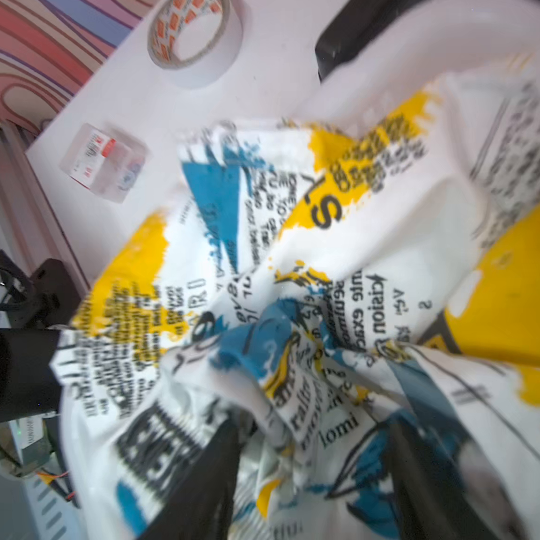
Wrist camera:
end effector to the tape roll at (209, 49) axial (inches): 10.6
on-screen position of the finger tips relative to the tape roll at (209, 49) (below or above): below
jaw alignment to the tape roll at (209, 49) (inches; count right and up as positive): -3.7, 4.7
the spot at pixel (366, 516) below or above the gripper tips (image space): below
